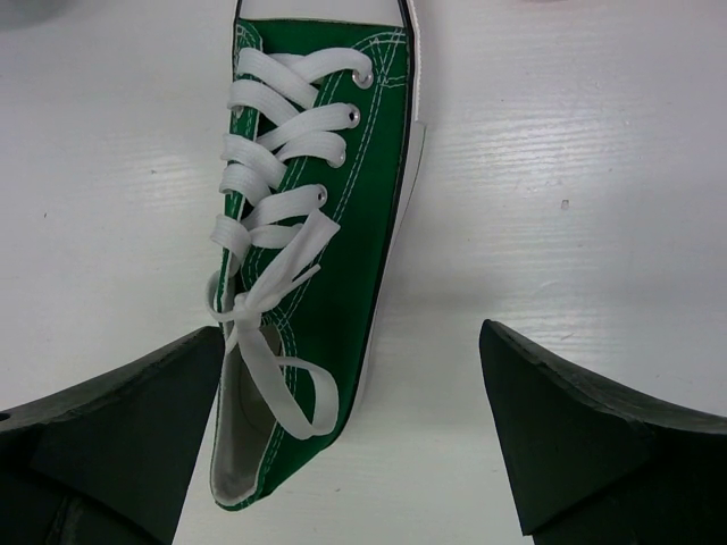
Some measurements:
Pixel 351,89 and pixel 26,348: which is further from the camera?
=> From the camera's viewpoint, the farther of pixel 351,89 and pixel 26,348 is pixel 26,348.
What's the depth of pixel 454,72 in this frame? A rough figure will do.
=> The picture puts pixel 454,72 at a depth of 21 centimeters.
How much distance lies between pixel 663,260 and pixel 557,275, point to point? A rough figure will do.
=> Measured in 3D, the distance from pixel 663,260 to pixel 557,275 is 5 centimeters.
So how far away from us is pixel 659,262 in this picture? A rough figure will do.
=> From the lens, pixel 659,262 is about 21 centimeters away.
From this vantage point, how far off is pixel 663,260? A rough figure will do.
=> The distance between the lens and pixel 663,260 is 21 centimeters.
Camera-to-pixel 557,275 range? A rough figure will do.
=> The depth at pixel 557,275 is 22 centimeters.
